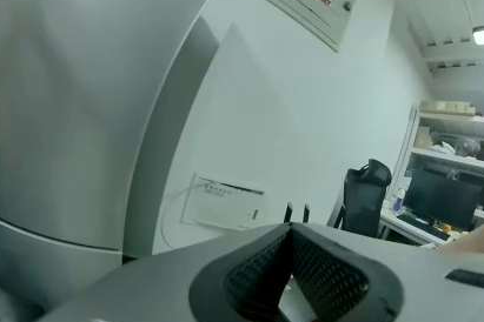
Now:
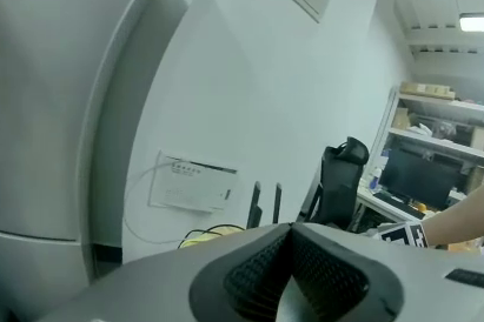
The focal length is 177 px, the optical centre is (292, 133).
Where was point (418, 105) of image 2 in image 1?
[439, 123]
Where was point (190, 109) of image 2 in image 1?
[222, 136]
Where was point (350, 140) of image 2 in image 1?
[372, 162]
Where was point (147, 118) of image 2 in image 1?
[184, 143]
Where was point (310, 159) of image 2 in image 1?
[333, 182]
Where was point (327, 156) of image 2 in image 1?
[350, 179]
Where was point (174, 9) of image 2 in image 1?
[207, 48]
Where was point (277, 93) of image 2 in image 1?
[301, 120]
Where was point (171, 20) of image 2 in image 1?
[204, 58]
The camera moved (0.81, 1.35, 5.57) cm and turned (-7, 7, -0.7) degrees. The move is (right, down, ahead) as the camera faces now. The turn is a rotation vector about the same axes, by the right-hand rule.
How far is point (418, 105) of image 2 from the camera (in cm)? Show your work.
Same point in image 1: (439, 123)
Lens distortion: too large to triangulate
Depth ≈ 184.6 cm
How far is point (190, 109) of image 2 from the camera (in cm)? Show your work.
Same point in image 1: (222, 136)
Lens distortion: too large to triangulate
Depth ≈ 56.5 cm
